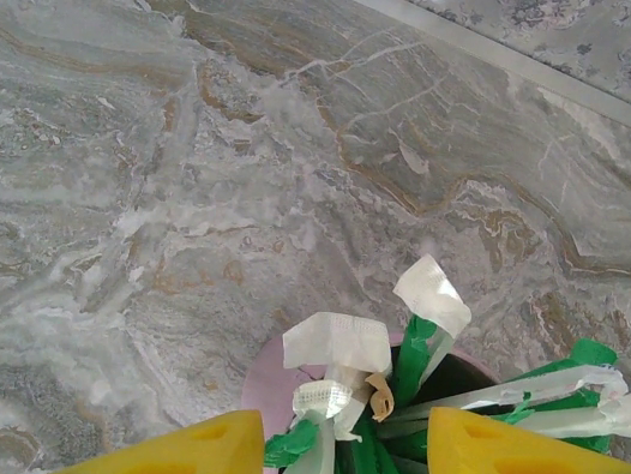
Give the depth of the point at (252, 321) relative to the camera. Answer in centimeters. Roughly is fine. ~31 cm
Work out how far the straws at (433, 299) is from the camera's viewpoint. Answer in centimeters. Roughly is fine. ~13 cm
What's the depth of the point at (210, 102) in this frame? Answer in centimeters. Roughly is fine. ~33 cm
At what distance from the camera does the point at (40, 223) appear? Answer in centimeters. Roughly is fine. ~30 cm
